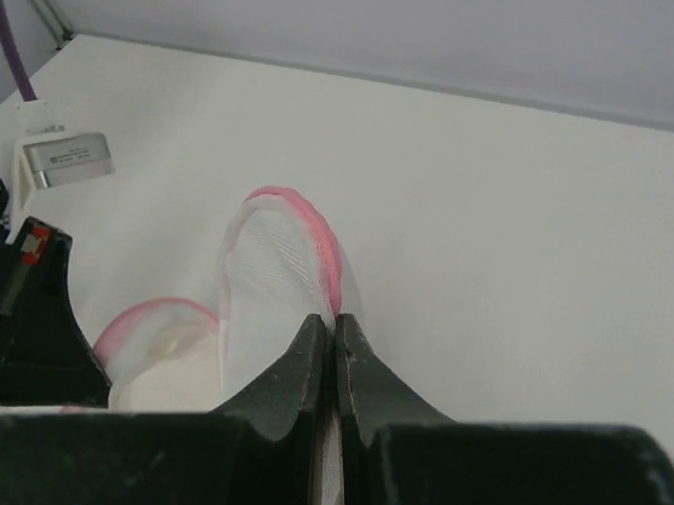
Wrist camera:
camera depth of point x=155, y=177: 59.1 centimeters.
point x=550, y=84 distance to camera: 57.4 centimeters.
point x=244, y=137 depth: 61.4 centimeters.
point x=515, y=408 distance from lens: 38.1 centimeters.
point x=156, y=165 range from camera: 60.4 centimeters.
